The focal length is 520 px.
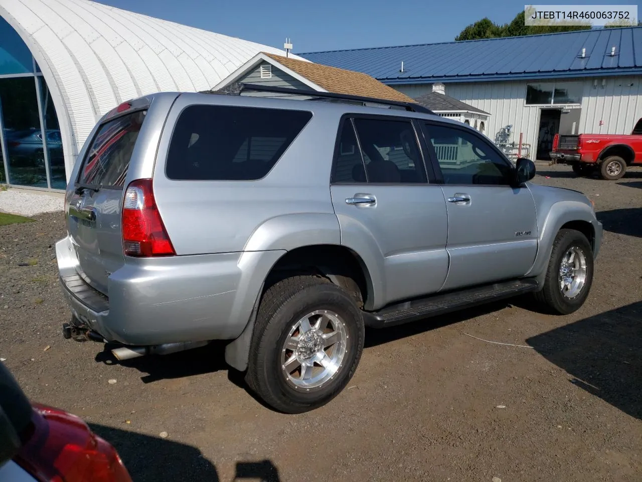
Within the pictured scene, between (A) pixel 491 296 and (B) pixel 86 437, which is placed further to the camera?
(A) pixel 491 296

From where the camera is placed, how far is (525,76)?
2370cm

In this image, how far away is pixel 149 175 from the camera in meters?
2.86

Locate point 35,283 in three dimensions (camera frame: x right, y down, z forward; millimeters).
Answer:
(-3387, 503, 6188)

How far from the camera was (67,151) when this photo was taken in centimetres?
1277

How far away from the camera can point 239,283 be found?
303cm

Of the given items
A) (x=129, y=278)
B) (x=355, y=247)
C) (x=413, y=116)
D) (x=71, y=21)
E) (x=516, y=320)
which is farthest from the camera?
(x=71, y=21)

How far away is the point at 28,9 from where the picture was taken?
13359 mm

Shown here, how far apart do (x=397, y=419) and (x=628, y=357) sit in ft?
7.34

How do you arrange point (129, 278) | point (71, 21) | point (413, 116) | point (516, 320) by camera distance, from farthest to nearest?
point (71, 21)
point (516, 320)
point (413, 116)
point (129, 278)

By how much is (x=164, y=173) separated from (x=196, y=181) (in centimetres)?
18

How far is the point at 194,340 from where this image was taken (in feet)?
9.96

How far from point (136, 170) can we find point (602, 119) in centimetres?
2451

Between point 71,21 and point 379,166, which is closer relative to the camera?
point 379,166

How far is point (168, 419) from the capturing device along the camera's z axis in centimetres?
339

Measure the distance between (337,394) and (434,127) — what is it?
231 cm

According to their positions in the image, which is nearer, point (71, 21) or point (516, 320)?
point (516, 320)

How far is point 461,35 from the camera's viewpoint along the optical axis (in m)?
55.7

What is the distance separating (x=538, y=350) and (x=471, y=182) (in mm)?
1561

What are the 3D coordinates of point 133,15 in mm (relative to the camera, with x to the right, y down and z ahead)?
(-6613, -7942, 18422)

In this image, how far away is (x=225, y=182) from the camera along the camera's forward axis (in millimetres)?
3068

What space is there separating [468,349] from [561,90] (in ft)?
75.1

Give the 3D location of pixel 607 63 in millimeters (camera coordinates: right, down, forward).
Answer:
(12389, -7699, 22594)
